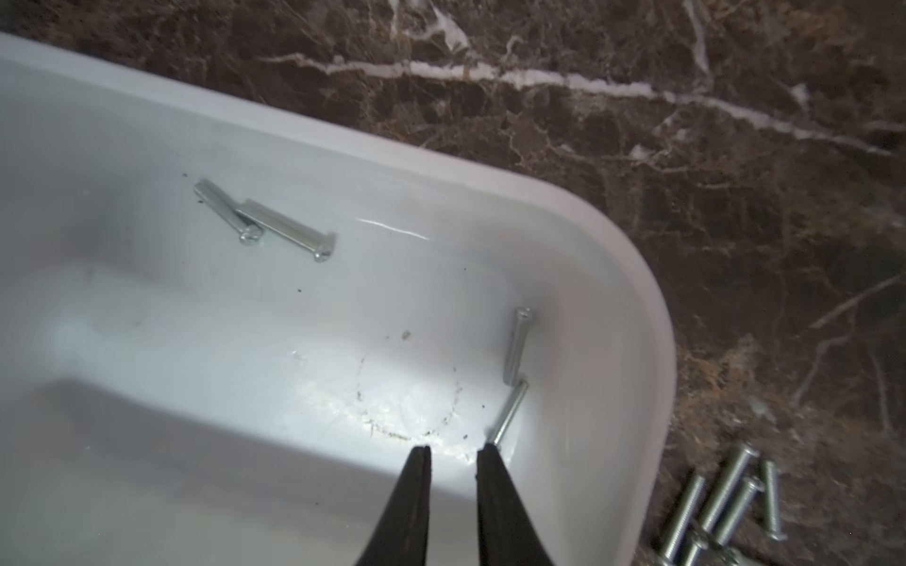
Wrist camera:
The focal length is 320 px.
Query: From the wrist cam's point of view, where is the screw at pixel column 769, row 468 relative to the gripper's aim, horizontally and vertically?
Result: Right 146 millimetres, then down 47 millimetres.
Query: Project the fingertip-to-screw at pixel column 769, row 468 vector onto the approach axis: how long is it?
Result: 33 millimetres.
